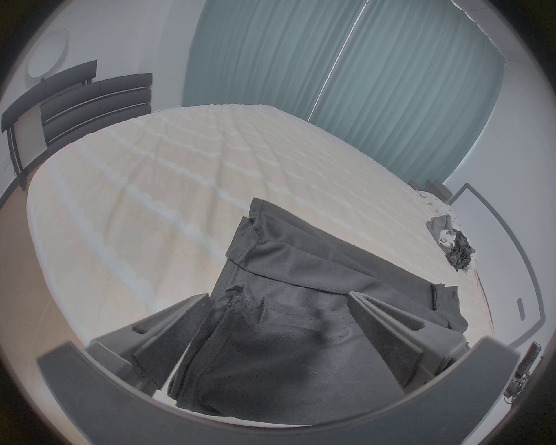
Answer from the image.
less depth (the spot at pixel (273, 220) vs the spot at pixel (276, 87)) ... The spot at pixel (273, 220).
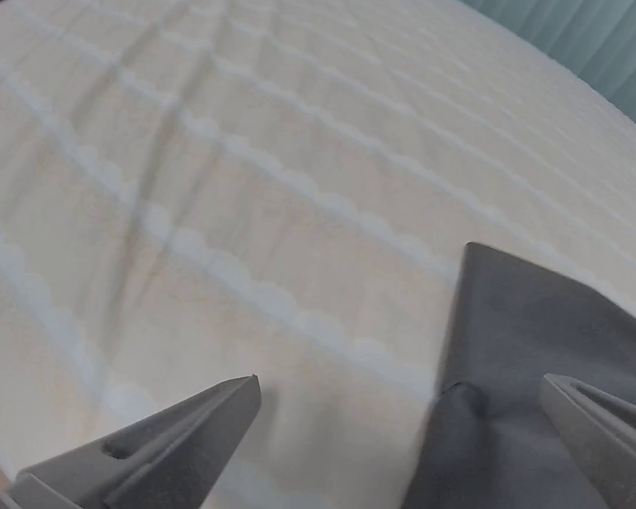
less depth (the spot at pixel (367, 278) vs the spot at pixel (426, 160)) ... The spot at pixel (367, 278).
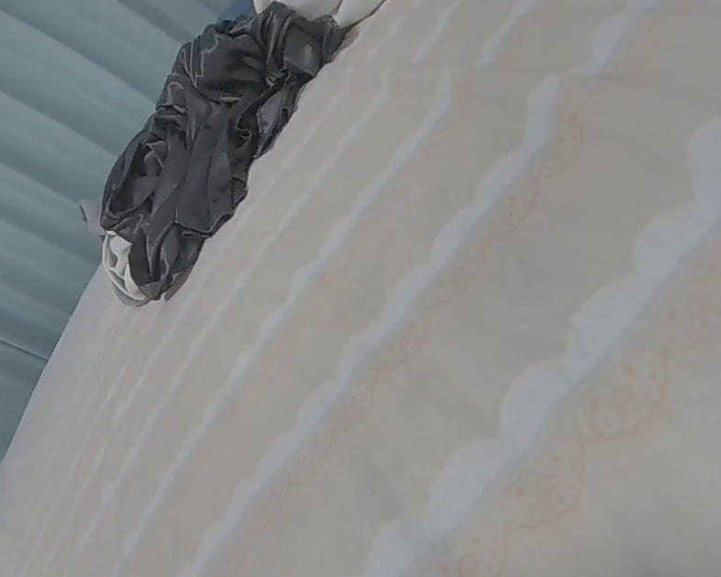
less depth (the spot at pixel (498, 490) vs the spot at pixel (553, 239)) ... The spot at pixel (498, 490).
